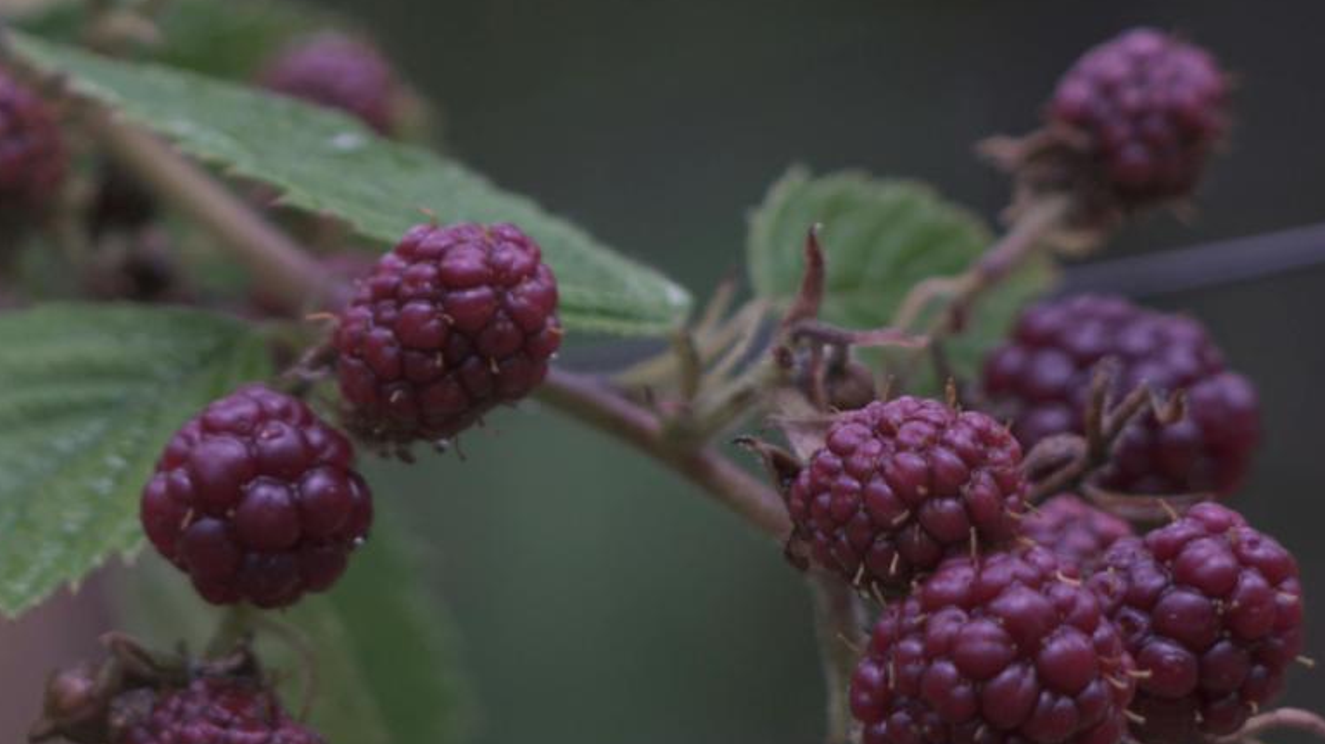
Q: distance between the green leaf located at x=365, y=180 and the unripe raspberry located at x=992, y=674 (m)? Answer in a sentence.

Measured in 3D, the distance from the green leaf located at x=365, y=180 to the unripe raspberry located at x=992, y=674 is 0.062 m.

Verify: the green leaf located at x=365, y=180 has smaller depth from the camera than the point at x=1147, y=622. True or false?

False

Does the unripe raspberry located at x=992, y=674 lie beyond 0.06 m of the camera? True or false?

True

